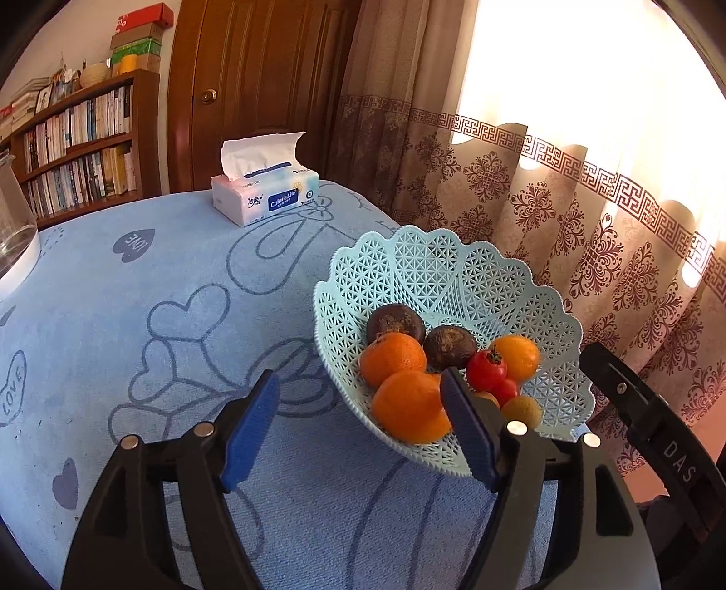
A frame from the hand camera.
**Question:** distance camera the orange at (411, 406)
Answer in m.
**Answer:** About 0.117 meters.

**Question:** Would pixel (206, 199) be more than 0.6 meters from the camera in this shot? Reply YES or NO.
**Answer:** NO.

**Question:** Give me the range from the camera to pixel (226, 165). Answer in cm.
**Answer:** About 28.6 centimeters.

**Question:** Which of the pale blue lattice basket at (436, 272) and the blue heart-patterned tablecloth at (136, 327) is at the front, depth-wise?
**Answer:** The blue heart-patterned tablecloth.

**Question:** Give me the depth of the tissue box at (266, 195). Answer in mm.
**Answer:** About 310 millimeters.

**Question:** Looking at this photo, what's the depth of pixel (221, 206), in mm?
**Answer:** About 322 millimeters.

